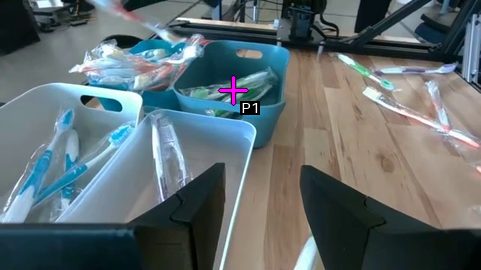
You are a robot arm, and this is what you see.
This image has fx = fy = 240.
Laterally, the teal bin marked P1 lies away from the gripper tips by 24 mm to the left.
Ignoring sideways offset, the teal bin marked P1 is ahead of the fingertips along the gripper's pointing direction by 266 mm.
